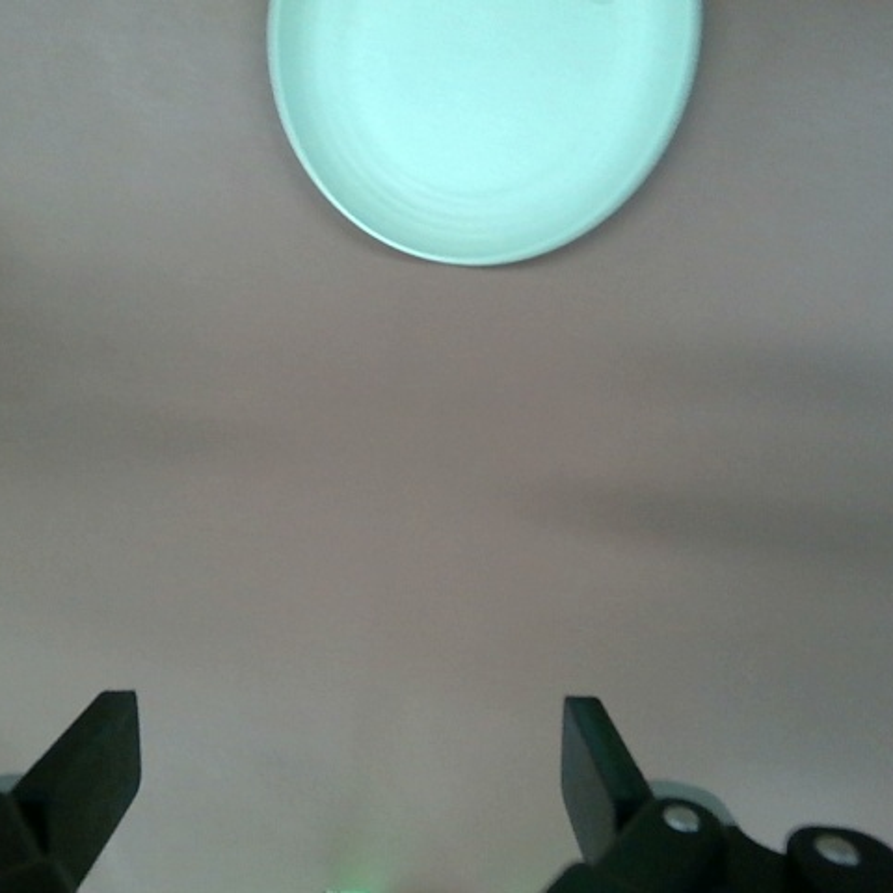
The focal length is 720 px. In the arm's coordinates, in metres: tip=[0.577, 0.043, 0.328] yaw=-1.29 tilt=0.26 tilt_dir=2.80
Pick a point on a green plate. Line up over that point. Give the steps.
Green plate: pixel (477, 131)
Spot straight below the gripper: (458, 383)
Gap right in the picture: about 0.008 m
Gap up in the picture: about 0.151 m
Picture right, in the arm's axes = (cos(yaw), sin(yaw)) = (cos(-1.29), sin(-1.29)) = (0.277, -0.961)
Picture up, in the arm's axes = (-sin(yaw), cos(yaw)) = (0.961, 0.277)
Move = gap right * picture right + gap up * picture up = 0.008 * (0.277, -0.961) + 0.151 * (0.961, 0.277) = (0.147, 0.034) m
New position = tip + move = (0.577, 0.043) + (0.147, 0.034) = (0.724, 0.077) m
Distance to move = sqrt(0.147^2 + 0.034^2) = 0.151 m
Lined up before the move (within 0.02 m)? 0.151 >= 0.02, so no
